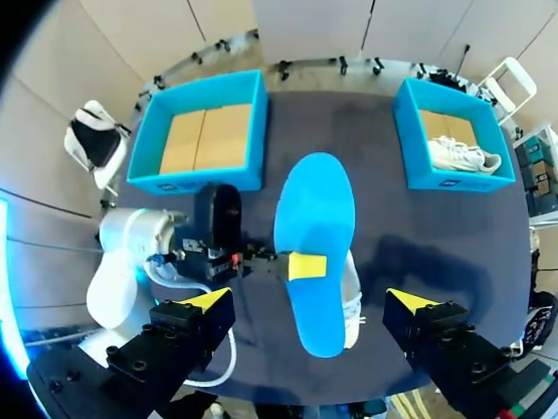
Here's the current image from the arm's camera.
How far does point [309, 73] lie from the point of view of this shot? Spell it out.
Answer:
one hundred fifty-five centimetres
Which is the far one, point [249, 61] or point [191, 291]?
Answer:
point [249, 61]
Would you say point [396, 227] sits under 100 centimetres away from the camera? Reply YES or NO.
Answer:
YES
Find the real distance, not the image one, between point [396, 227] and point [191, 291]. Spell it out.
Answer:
sixty centimetres
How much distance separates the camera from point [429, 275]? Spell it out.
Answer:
forty-six centimetres
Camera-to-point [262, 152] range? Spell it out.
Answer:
fifty-eight centimetres
